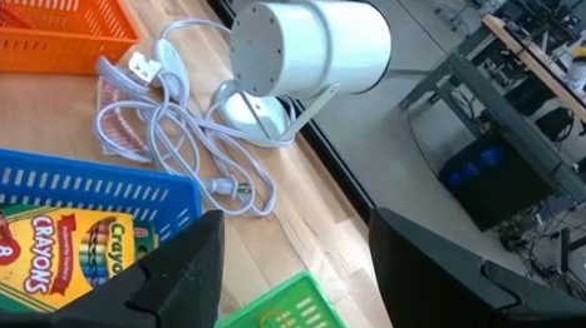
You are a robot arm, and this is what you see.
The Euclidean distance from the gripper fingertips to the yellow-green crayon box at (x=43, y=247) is 20.5 cm.
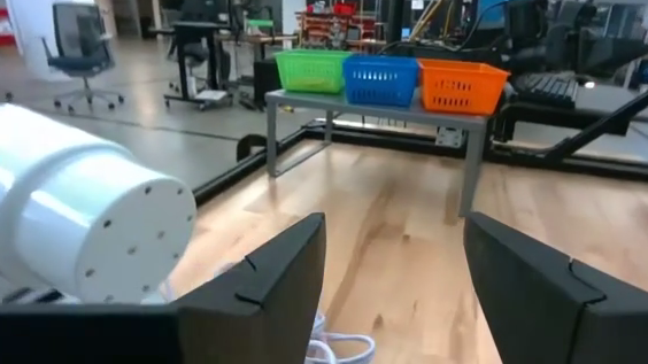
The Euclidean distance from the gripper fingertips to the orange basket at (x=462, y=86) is 42.1 cm.
